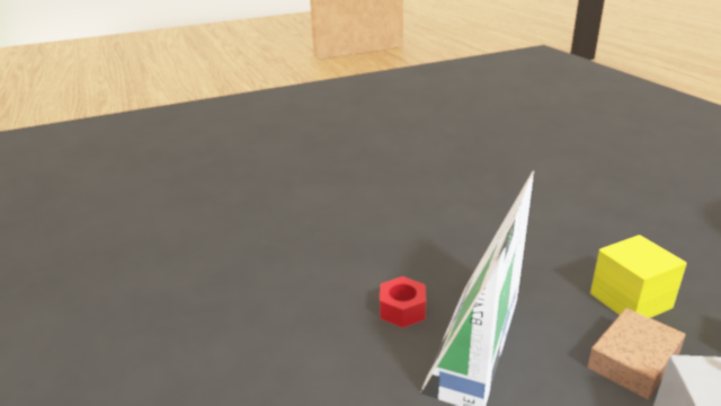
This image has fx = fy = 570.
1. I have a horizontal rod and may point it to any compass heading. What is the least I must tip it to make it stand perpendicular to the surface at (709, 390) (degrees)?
90 degrees
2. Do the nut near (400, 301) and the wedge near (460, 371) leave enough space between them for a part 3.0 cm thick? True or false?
False
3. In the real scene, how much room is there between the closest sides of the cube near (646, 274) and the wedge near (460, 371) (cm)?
5.7 cm
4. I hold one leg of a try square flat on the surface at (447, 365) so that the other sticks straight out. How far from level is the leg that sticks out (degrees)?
0 degrees
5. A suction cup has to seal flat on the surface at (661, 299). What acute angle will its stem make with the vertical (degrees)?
90 degrees
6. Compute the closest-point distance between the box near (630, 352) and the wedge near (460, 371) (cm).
5.3 cm
